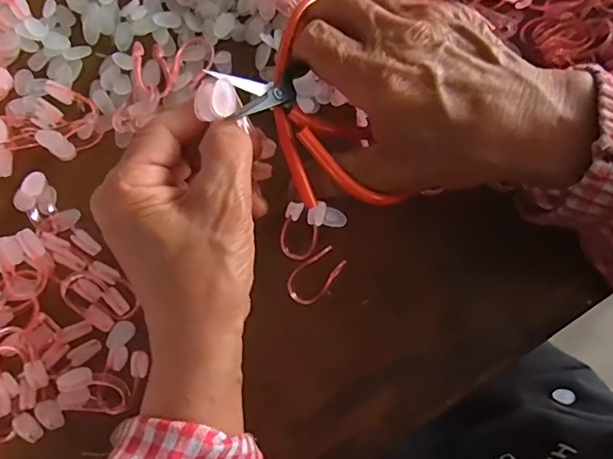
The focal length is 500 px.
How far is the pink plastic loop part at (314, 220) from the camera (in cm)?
28.9
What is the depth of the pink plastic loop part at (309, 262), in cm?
28.7
